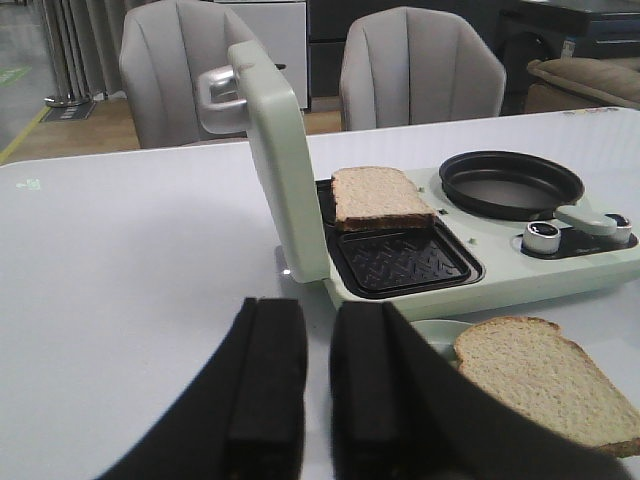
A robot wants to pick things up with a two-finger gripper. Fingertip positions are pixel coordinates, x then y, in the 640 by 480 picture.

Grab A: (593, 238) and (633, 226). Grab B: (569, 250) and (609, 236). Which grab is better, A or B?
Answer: B

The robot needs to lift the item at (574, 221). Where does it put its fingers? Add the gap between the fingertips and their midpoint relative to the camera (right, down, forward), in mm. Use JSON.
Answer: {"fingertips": [[549, 219], [615, 256]], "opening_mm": 79, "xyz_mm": [260, 19, 495]}

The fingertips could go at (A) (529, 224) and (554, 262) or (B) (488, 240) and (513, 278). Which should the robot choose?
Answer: A

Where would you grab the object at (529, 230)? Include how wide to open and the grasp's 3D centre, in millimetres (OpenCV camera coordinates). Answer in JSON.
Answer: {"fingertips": [[521, 226], [551, 261]], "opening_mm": 64, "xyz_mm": [216, 25, 496]}

